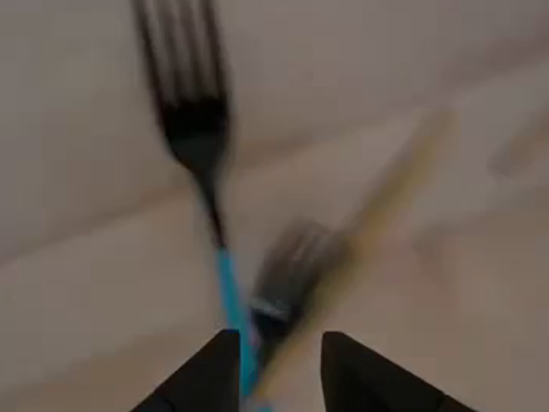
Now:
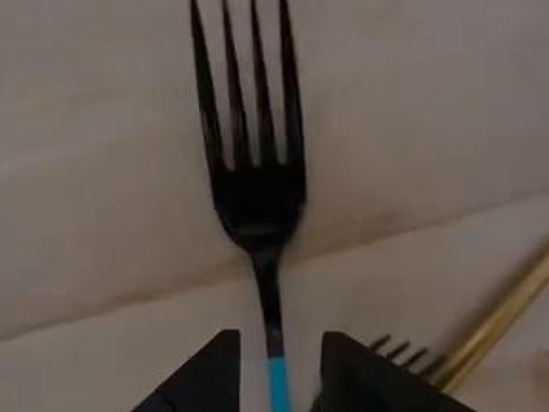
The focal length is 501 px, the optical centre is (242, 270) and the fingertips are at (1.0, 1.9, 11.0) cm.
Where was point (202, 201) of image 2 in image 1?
[152, 132]
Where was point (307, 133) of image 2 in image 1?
[231, 67]
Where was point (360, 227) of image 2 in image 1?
[276, 142]
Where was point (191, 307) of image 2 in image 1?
[152, 222]
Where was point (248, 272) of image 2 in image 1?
[195, 187]
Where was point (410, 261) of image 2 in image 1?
[317, 165]
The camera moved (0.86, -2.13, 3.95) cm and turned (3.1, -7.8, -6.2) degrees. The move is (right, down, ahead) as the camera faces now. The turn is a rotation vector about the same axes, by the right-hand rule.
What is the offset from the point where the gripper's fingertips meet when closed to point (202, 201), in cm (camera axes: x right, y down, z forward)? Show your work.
Match in image 1: (152, 132)
Lens distortion: small
Corrected for the turn = (152, 132) rotated by (-3.1, 7.8, 6.2) degrees = (235, 157)
Shift in y = 157 − 201 = -44 px
Pixels from centre = 157 − 270 = -113 px
Depth = (focal length × move down − pixels from centre × move ahead) ÷ shift = (501 × (-2.13) − (-113) × 3.95) ÷ (-44) = (-1067.13 − (-446.35)) ÷ (-44) = -620.78 ÷ (-44) = 14.1 cm
Right of the camera = (x − centre x) × depth ÷ focal length = (202 − 242) × 14.1 ÷ 501 = -1.1 cm
Down from the camera = (y − centre y) × depth ÷ focal length = (201 − 270) × 14.1 ÷ 501 = -1.9 cm
From the fingertips = (right, down, depth) − fingertips = (-1.1, -1.9, 14.1) − (1.0, 1.9, 11.0) = (-2.1, -3.8, 3.1) cm
Is that point where the fingertips would close? no
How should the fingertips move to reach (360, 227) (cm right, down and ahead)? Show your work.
Match in image 1: (276, 142)
Lens distortion: small
Corrected for the turn = (276, 142) rotated by (-3.1, 7.8, 6.2) degrees = (357, 176)
Shift in y = 176 − 227 = -51 px
Pixels from centre = 176 − 270 = -94 px
Depth = (focal length × move down − pixels from centre × move ahead) ÷ shift = (501 × (-2.13) − (-94) × 3.95) ÷ (-51) = (-1067.13 − (-371.3)) ÷ (-51) = -695.83 ÷ (-51) = 13.6 cm
Right of the camera = (x − centre x) × depth ÷ focal length = (360 − 242) × 13.6 ÷ 501 = 3.2 cm
Down from the camera = (y − centre y) × depth ÷ focal length = (227 − 270) × 13.6 ÷ 501 = -1.2 cm
From the fingertips = (right, down, depth) − fingertips = (3.2, -1.2, 13.6) − (1.0, 1.9, 11.0) = (2.2, -3.1, 2.6) cm
Is that point where the fingertips would close? no
